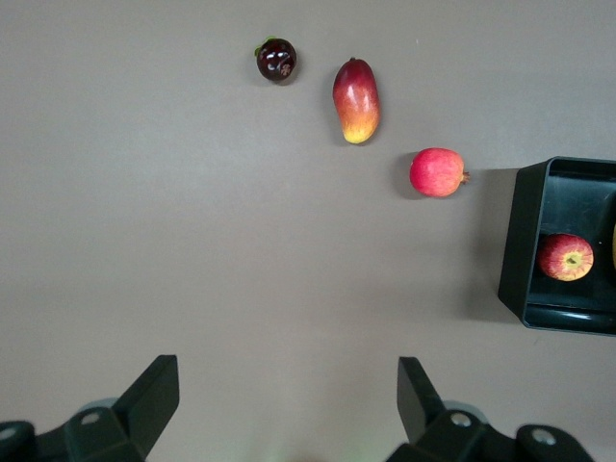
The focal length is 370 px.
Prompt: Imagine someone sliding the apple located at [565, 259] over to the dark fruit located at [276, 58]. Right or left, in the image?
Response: Left

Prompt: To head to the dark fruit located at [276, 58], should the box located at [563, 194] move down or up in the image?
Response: Up

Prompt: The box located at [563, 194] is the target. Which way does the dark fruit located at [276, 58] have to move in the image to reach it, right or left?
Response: Right

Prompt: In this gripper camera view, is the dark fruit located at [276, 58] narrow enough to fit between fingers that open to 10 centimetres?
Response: Yes

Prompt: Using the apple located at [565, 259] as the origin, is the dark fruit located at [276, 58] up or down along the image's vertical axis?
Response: Up

